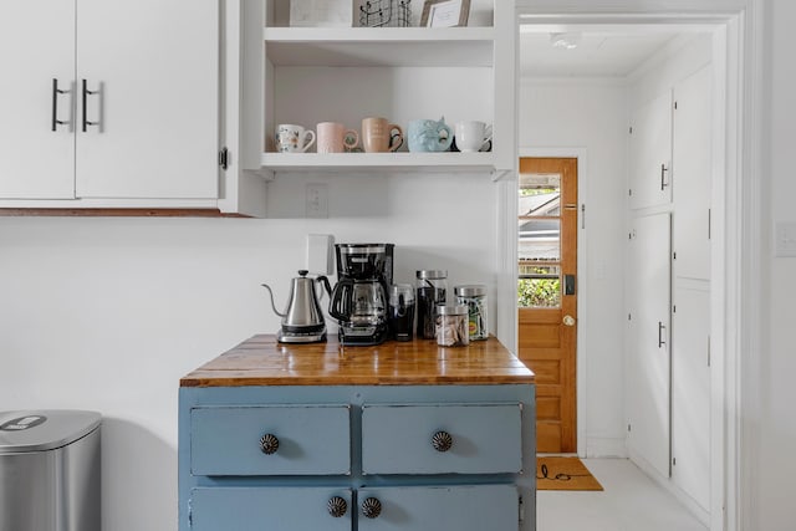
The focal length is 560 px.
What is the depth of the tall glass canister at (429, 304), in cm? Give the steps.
Endpoints: (431, 270), (431, 339)
Actual span ≈ 21.2 cm
Span in pixels = 339 - 270 = 69 px
Distance = focal length × actual span / span in pixels = 560 × 21.2 / 69 = 172.1 cm
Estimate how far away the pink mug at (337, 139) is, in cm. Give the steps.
Endpoints: (316, 137), (359, 137)
Actual span ≈ 12.8 cm
Span in pixels = 359 - 316 = 43 px
Distance = focal length × actual span / span in pixels = 560 × 12.8 / 43 = 166.7 cm
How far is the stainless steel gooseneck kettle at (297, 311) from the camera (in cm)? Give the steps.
Endpoints: (300, 269), (300, 343)
Actual span ≈ 22.0 cm
Span in pixels = 343 - 269 = 74 px
Distance = focal length × actual span / span in pixels = 560 × 22.0 / 74 = 166.5 cm
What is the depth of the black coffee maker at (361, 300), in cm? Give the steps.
Endpoints: (365, 243), (356, 345)
Actual span ≈ 29.8 cm
Span in pixels = √((365 - 356)² + (345 - 243)²) = 102 px
Distance = focal length × actual span / span in pixels = 560 × 29.8 / 102 = 163.6 cm
